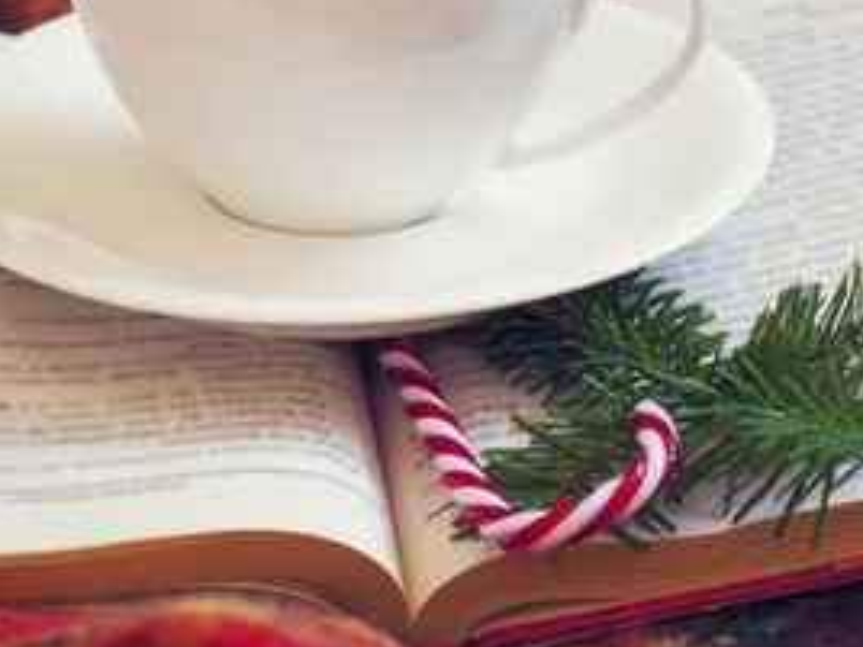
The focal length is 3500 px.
Prompt: 5 cm of clearance, enough for the candy cane located at 491,500? (Y/N)
Response: Y.

Prompt: How far does the white saucer located at 420,278 lie from the point of view of this shot?
Response: 61.5 cm.

Prompt: Give an estimate of the distance between the candy cane located at 491,500 and the green fir sprig located at 758,384.
Response: 5.3 cm.

Prompt: What is the depth value of the candy cane located at 491,500?
Response: 57.3 cm.

